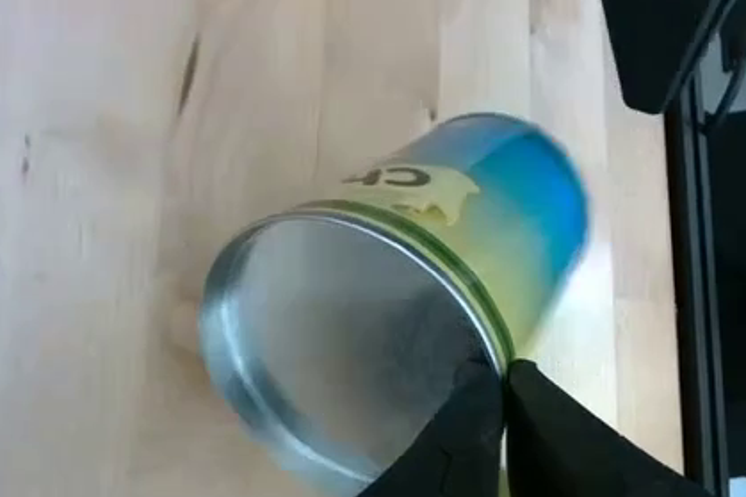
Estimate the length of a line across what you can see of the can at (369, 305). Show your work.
Actual size ≈ 10.2 cm
Endpoints: (238, 412), (561, 149)
Apparent size = √((561 - 238)² + (412 - 149)²) = 417 px
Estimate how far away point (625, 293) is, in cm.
26.9
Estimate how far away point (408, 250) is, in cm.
9.9
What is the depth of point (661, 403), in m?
0.273
